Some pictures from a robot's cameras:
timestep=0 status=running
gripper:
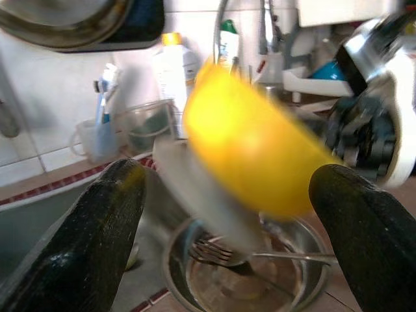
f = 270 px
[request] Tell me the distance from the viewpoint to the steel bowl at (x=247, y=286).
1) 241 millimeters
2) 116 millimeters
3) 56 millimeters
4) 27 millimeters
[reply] 1
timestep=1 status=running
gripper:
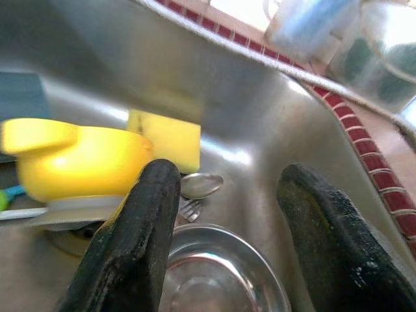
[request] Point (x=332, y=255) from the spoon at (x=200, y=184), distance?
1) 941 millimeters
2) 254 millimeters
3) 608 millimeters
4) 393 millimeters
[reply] 2
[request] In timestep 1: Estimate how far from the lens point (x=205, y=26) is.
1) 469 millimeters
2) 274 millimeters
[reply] 2
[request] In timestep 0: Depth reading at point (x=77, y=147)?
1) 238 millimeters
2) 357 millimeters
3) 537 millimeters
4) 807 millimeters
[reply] 3
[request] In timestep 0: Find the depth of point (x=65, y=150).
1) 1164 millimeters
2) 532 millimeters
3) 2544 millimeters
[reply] 2
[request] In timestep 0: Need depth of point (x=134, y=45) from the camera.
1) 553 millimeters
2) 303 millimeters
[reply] 1
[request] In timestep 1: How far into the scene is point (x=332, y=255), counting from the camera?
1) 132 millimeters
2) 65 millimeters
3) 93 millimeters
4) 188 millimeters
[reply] 2
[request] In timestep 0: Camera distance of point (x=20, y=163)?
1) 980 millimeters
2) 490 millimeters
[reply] 2
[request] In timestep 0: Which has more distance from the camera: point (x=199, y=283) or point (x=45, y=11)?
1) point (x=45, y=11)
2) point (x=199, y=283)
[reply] 1
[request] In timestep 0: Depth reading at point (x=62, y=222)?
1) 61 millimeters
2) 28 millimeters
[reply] 1
